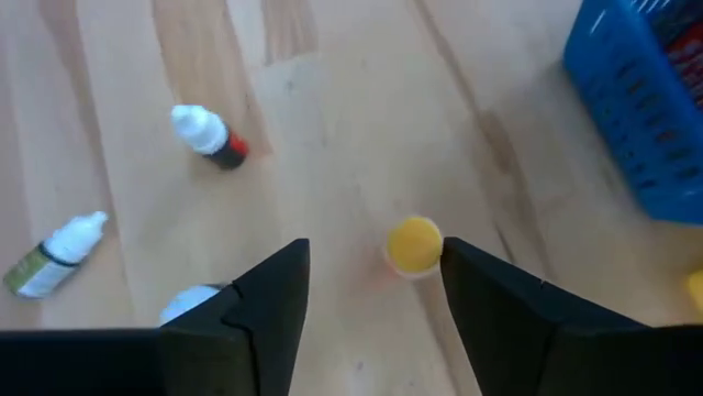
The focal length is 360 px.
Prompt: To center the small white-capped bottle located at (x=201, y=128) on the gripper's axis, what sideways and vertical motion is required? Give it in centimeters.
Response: left: 7.1 centimeters / up: 3.1 centimeters

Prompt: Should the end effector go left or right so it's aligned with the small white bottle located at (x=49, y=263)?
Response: left

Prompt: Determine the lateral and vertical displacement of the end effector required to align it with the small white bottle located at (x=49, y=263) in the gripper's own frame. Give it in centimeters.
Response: left: 14.9 centimeters / down: 3.1 centimeters

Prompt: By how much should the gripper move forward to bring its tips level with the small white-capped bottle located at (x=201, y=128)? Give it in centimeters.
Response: ~4.9 centimeters

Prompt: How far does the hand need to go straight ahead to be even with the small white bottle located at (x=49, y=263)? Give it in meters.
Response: ~0.046 meters

